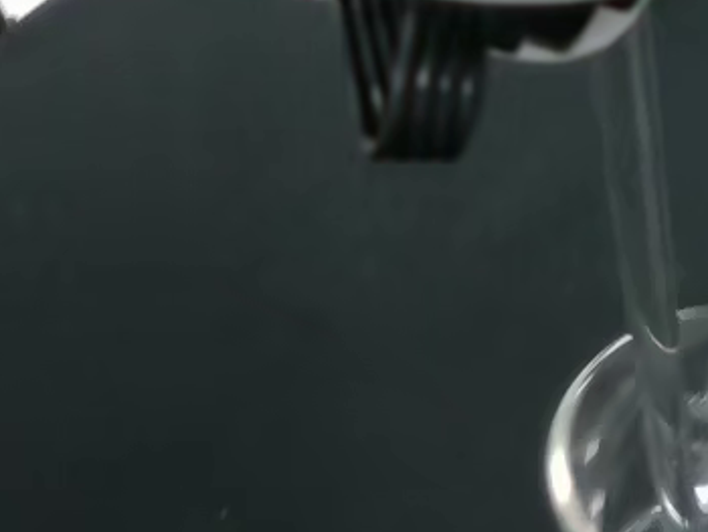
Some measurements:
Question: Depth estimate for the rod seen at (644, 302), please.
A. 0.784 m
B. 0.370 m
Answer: B

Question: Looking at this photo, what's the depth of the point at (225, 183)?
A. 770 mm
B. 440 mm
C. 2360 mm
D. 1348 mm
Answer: B

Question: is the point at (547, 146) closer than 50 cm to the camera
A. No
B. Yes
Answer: B

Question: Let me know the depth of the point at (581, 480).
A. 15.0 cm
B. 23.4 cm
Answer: B

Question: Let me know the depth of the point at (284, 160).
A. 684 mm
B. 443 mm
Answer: B

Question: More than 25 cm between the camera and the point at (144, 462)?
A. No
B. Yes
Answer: B

